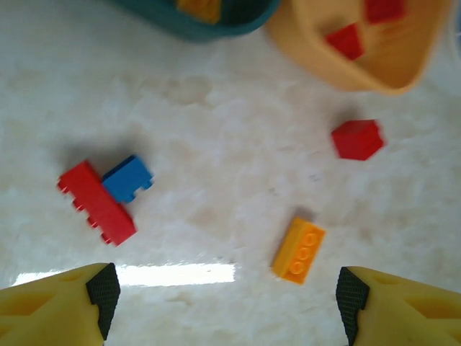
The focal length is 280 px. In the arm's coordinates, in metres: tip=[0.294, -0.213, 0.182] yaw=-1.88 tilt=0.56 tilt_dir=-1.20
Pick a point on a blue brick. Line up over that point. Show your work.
Blue brick: at (130, 176)
Spot straight below the gripper: (142, 195)
Error right in the picture ≈ -0.013 m
Error up in the picture ≈ 0.020 m
Picture right, in the arm's axes = (cos(yaw), sin(yaw)) = (cos(-1.88), sin(-1.88)) = (-0.304, -0.953)
Picture up, in the arm's axes = (-sin(yaw), cos(yaw)) = (0.953, -0.304)
Move = error right · picture right + error up · picture up = -0.013 · (-0.304, -0.953) + 0.020 · (0.953, -0.304) = (0.023, 0.006) m
New position = tip + move = (0.294, -0.213) + (0.023, 0.006) = (0.317, -0.207) m
Length of the move = √(0.023² + 0.006²) = 0.024 m
Lined up before moving (within 0.02 m)? 0.024 ≥ 0.02, so no
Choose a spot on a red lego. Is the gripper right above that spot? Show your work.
Red lego: at (81, 180)
Spot straight below the gripper: (142, 195)
Error right in the picture ≈ -0.046 m
Error up in the picture ≈ 0.019 m
Picture right, in the arm's axes = (cos(yaw), sin(yaw)) = (cos(-1.88), sin(-1.88)) = (-0.304, -0.953)
Picture up, in the arm's axes = (-sin(yaw), cos(yaw)) = (0.953, -0.304)
Move = error right · picture right + error up · picture up = -0.046 · (-0.304, -0.953) + 0.019 · (0.953, -0.304) = (0.032, 0.038) m
New position = tip + move = (0.294, -0.213) + (0.032, 0.038) = (0.326, -0.175) m
Length of the move = √(0.032² + 0.038²) = 0.050 m
Lined up (within 0.02 m)? 0.050 ≥ 0.02, so no
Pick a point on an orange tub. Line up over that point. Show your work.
Orange tub: at (397, 46)
Spot straight below the gripper: (142, 195)
Error right in the picture ≈ 0.253 m
Error up in the picture ≈ 0.145 m
Picture right, in the arm's axes = (cos(yaw), sin(yaw)) = (cos(-1.88), sin(-1.88)) = (-0.304, -0.953)
Picture up, in the arm's axes = (-sin(yaw), cos(yaw)) = (0.953, -0.304)
Move = error right · picture right + error up · picture up = 0.253 · (-0.304, -0.953) + 0.145 · (0.953, -0.304) = (0.061, -0.285) m
New position = tip + move = (0.294, -0.213) + (0.061, -0.285) = (0.355, -0.498) m
Length of the move = √(0.061² + (-0.285)²) = 0.291 m
Lined up before moving (within 0.02 m)? 0.291 ≥ 0.02, so no
